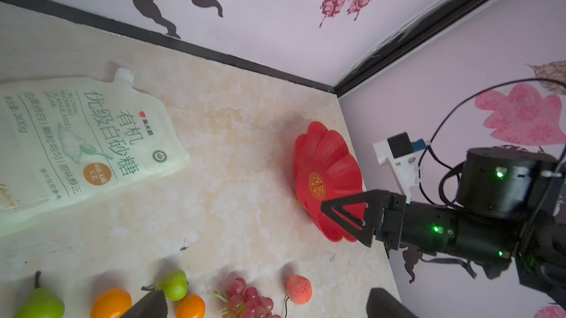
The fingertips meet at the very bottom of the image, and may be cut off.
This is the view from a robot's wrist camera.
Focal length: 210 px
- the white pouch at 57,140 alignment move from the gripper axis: Left: 213 mm; up: 24 mm.
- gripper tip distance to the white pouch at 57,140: 264 mm.
